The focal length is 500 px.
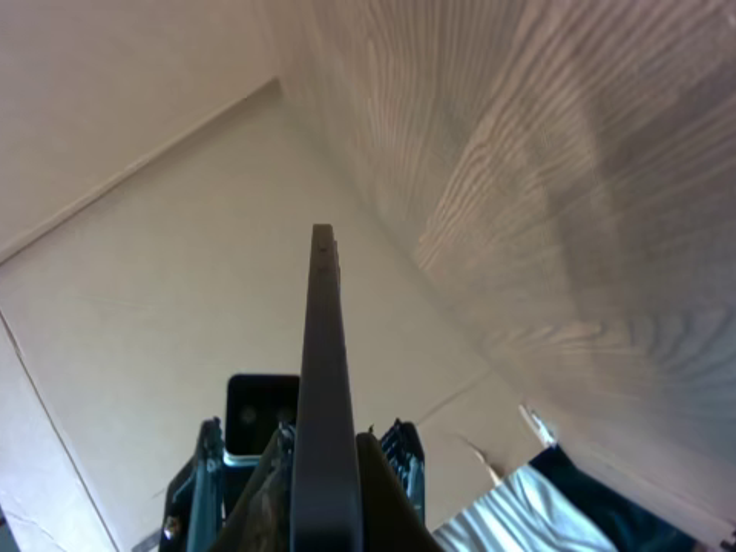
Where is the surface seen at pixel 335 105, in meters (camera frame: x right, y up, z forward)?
(-0.043, 0.220, 0.637)

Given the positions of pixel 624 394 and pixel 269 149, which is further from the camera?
pixel 269 149

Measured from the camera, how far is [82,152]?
2.297 feet

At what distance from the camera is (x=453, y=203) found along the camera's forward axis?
49.0 centimetres

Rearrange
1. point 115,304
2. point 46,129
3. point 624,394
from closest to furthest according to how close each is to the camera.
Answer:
point 624,394 → point 46,129 → point 115,304

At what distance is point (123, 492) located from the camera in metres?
0.81

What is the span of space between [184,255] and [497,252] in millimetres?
583

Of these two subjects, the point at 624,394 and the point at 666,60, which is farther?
the point at 624,394

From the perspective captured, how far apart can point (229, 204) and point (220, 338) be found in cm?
23.4

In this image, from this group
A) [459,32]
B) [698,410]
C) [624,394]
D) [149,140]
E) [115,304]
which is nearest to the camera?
[459,32]

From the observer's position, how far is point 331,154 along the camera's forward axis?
85.8 centimetres

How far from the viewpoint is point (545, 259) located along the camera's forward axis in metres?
0.39

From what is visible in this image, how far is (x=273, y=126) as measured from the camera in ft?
2.90

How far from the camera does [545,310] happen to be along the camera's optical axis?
46.6 cm

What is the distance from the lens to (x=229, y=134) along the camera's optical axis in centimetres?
88.0

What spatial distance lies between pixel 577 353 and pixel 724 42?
1.145 feet

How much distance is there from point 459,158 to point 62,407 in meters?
0.80

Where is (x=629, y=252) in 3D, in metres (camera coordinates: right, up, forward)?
(0.147, 0.013, 0.287)

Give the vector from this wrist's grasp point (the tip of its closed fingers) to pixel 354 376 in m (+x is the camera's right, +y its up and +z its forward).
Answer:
(-0.018, -0.134, 0.742)

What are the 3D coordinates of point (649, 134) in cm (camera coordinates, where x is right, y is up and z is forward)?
(12.0, 6.1, 21.8)

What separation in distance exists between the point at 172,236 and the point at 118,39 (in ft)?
1.20

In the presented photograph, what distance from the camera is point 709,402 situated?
1.060ft

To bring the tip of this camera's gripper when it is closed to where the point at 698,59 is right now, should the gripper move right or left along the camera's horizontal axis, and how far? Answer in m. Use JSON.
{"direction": "right", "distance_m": 0.119}

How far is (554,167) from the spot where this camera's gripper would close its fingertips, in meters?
0.25

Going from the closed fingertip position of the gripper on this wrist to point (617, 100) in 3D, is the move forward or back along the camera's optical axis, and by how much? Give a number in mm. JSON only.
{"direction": "forward", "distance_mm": 125}

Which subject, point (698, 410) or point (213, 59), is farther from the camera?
point (213, 59)

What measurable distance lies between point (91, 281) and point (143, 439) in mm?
290
